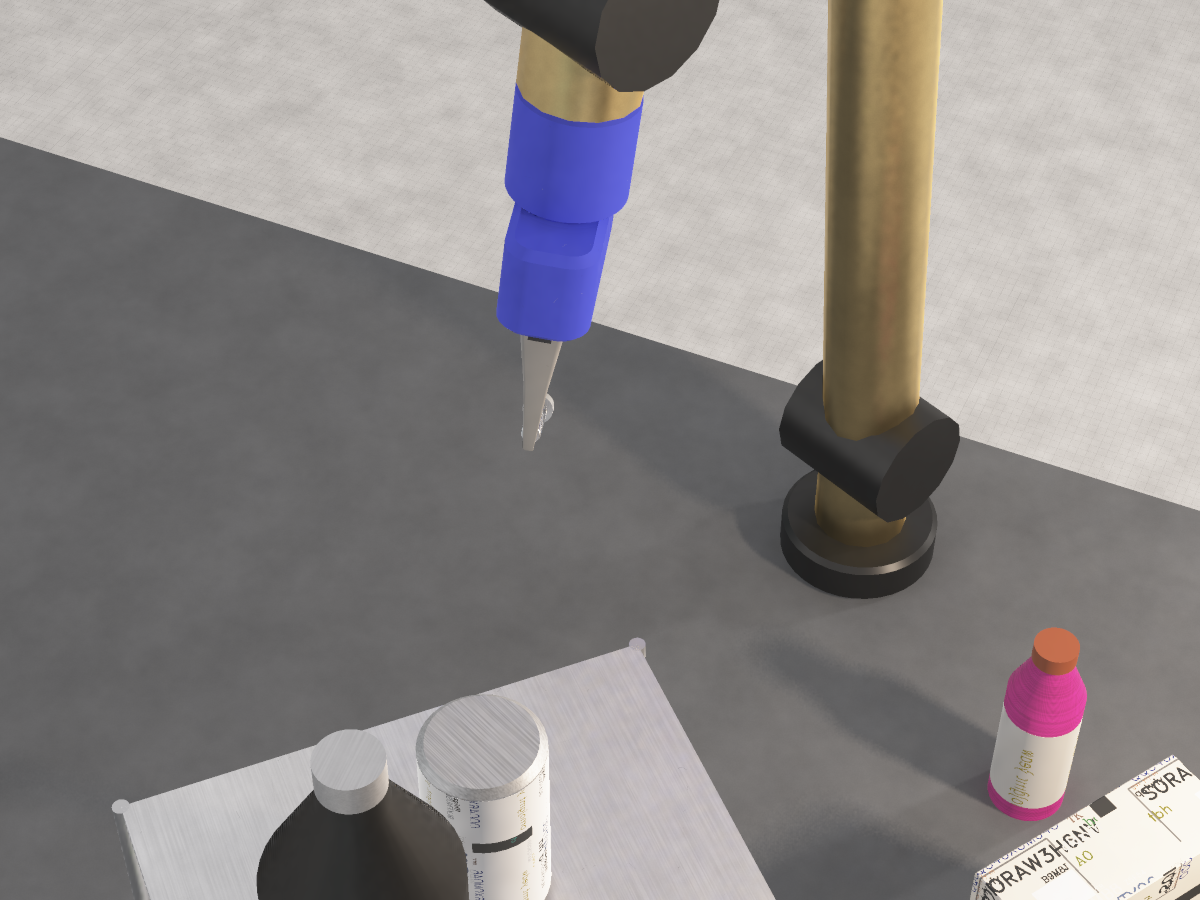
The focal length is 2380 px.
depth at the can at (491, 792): 116 cm
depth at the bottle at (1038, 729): 159 cm
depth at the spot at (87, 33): 370 cm
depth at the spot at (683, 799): 131 cm
